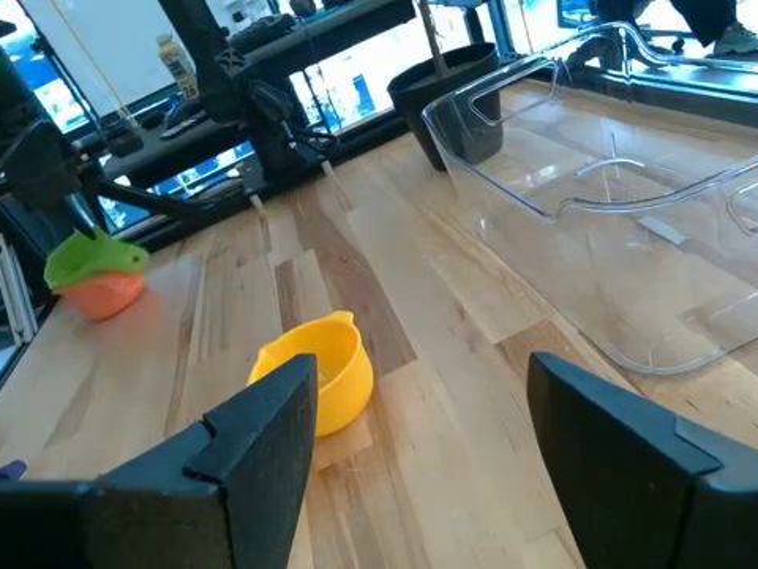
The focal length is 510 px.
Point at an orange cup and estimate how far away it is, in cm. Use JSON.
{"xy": [106, 293], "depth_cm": 56.2}
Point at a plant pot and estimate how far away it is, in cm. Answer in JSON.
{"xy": [414, 92], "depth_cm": 50.3}
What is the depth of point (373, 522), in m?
0.246
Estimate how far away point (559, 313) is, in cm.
31.5
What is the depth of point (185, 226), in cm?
71.6
